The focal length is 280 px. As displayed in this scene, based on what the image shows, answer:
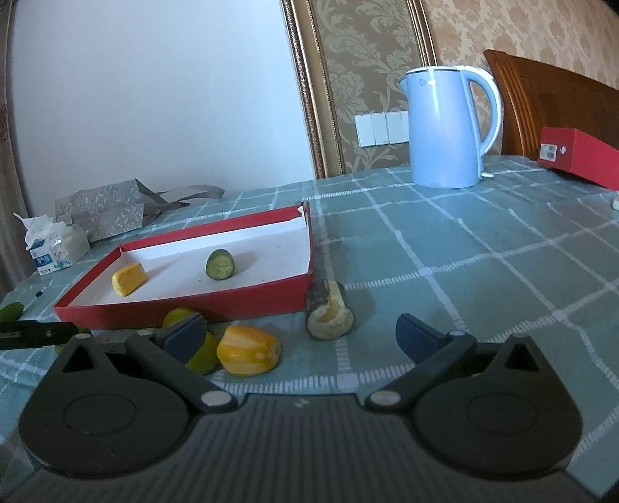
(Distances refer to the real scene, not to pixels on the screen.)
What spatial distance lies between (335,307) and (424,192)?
36.7 centimetres

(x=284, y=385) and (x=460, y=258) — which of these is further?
(x=460, y=258)

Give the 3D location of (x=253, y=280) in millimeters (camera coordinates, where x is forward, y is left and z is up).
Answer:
(300, 49, -37)

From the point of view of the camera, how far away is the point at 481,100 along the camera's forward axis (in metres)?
0.69

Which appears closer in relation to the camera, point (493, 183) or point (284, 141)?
point (493, 183)

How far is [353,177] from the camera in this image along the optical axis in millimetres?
649

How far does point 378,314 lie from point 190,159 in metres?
0.80

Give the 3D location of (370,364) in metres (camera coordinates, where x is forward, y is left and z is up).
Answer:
(0.172, -0.046, -0.077)

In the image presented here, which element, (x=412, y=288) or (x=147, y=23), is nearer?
(x=412, y=288)

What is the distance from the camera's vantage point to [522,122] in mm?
628

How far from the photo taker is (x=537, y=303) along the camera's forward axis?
0.17 meters

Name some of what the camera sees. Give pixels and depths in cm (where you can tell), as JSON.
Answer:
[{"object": "red tray", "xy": [185, 305], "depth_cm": 22.9}, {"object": "blue kettle", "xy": [449, 127], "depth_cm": 43.9}, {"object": "red box", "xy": [580, 154]}]

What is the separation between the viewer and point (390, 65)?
0.66 m

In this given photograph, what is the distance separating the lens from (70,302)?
0.28m

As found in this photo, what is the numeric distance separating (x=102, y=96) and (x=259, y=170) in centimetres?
64.0

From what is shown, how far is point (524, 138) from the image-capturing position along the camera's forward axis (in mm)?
637

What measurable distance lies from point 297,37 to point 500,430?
32.32 inches

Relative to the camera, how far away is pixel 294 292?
0.745ft
